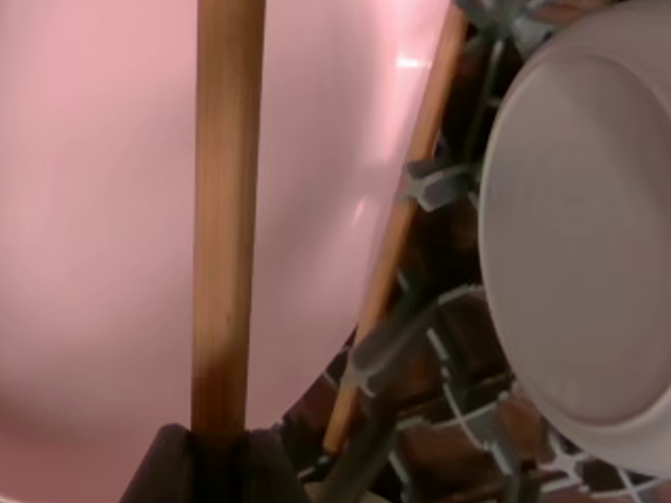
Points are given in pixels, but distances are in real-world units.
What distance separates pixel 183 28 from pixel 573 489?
0.209 m

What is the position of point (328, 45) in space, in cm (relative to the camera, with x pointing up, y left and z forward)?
(6.1, 0.3, 20.0)

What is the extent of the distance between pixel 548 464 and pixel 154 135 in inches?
7.39

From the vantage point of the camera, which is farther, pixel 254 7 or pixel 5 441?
pixel 5 441

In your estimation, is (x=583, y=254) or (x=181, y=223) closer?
(x=583, y=254)

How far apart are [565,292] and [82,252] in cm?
11.1

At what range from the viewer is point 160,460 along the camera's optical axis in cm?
8.0

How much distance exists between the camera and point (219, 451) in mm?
90

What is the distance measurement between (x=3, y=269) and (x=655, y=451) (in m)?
0.139

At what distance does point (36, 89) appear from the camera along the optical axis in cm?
13.5

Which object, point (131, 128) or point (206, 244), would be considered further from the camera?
point (131, 128)

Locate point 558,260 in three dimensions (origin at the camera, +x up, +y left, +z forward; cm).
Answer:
(-0.2, -4.9, 16.4)

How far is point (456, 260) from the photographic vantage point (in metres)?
0.260

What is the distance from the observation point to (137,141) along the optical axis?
15.9 centimetres

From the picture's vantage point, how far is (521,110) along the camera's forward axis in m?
0.174

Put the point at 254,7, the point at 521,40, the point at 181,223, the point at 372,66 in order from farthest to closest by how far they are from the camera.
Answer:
the point at 521,40 → the point at 372,66 → the point at 181,223 → the point at 254,7

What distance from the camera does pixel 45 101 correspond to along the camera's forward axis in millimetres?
138

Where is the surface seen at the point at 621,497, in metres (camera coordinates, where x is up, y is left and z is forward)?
(-0.084, -0.096, 0.256)

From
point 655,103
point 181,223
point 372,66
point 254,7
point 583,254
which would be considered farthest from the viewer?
point 372,66

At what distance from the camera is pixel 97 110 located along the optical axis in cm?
14.8

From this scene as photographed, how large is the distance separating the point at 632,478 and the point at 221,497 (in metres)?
0.194

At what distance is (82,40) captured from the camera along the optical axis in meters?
0.139
